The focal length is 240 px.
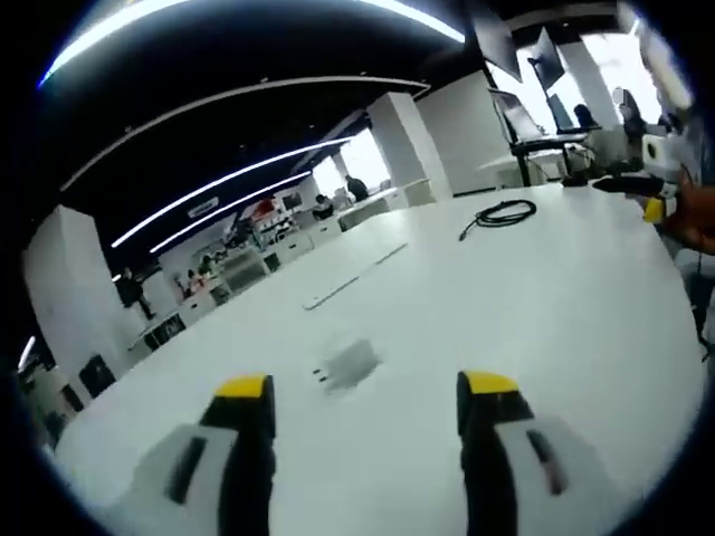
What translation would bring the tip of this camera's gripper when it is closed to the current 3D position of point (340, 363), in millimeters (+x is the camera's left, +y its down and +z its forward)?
(19, 47, 98)

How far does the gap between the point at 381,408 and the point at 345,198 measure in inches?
165.31

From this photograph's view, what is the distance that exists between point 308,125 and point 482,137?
11.649ft

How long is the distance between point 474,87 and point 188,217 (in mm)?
7106

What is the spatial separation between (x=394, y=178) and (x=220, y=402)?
16.445 ft

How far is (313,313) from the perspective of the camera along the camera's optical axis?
0.425 meters

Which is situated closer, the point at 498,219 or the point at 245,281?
the point at 498,219

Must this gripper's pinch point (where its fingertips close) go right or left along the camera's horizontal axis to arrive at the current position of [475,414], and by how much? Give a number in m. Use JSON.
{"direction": "right", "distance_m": 0.044}

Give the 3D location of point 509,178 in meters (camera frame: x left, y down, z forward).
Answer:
(-1.388, -0.828, 1.768)

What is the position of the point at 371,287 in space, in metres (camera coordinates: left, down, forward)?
(-0.018, 0.038, 0.427)

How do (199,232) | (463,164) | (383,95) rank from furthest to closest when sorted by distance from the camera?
1. (199,232)
2. (463,164)
3. (383,95)

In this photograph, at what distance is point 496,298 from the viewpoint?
24.3 centimetres

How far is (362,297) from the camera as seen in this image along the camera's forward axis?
404 mm

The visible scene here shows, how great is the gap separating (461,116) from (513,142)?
14.546ft

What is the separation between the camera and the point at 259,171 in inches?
196.98

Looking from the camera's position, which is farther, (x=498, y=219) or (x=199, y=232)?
(x=199, y=232)

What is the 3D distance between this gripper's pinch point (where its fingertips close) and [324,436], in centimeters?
11.1

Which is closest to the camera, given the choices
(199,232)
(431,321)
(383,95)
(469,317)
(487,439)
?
(487,439)

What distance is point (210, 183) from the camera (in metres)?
3.949

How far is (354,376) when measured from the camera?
0.749 ft

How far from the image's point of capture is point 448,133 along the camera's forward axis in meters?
4.331

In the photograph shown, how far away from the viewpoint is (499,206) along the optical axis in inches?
20.83

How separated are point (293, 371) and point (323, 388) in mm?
69

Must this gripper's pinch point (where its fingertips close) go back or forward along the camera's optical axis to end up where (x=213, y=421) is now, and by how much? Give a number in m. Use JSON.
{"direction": "back", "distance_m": 0.066}

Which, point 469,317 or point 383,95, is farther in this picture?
point 383,95

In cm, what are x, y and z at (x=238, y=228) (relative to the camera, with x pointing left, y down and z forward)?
(308.6, -95.3, 525.8)

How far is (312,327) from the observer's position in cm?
37.4
